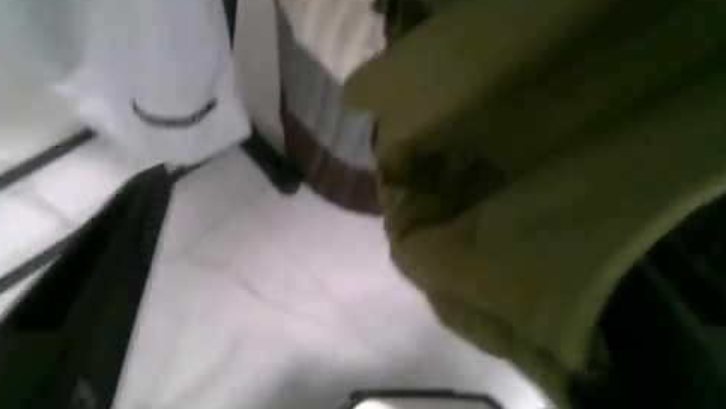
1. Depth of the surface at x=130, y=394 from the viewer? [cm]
Close to 62.4 cm.
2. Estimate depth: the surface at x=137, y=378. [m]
About 0.632 m.
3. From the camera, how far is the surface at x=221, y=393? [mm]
Depth: 665 mm.
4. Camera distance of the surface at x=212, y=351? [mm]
684 mm or so.
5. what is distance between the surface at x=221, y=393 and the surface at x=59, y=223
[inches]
I'd say 13.4 in.
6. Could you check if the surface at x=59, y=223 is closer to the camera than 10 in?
No.
